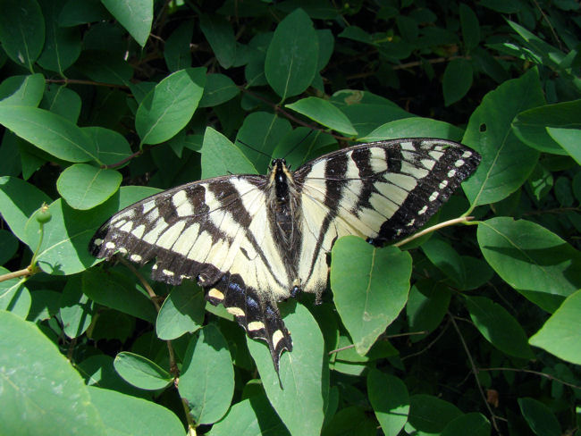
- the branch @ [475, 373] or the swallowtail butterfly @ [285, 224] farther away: The branch
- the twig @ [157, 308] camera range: 14.5 cm
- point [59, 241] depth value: 13.7 cm
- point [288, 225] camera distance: 15.3 cm
